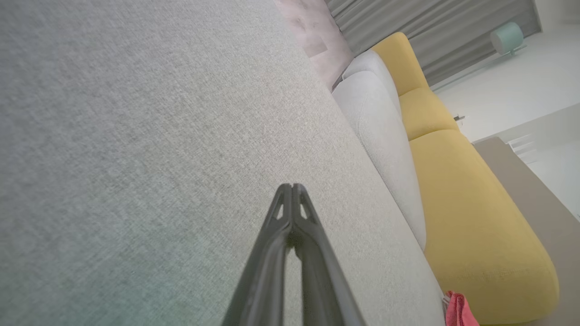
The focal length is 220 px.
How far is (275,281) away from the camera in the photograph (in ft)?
0.204

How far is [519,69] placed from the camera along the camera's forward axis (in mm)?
2110

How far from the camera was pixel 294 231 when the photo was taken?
75mm

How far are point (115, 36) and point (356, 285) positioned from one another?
275 millimetres

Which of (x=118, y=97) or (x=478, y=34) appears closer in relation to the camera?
(x=118, y=97)

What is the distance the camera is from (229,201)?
146mm

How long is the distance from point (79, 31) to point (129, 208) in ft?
0.328

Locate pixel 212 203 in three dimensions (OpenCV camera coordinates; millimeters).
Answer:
(-48, 19, 138)

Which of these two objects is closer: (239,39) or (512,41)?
(239,39)

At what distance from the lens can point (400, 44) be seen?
236.0 cm

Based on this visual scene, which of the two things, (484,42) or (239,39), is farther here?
(484,42)

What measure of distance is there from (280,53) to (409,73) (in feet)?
8.906

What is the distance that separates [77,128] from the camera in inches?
3.95

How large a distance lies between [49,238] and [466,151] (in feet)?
5.087

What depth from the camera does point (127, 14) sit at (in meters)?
0.136

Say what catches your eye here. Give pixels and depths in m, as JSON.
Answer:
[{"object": "garment", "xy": [457, 310], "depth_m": 0.443}]

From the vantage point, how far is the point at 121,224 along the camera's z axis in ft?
0.338

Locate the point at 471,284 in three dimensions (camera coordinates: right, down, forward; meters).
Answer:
(0.592, 0.367, 0.694)
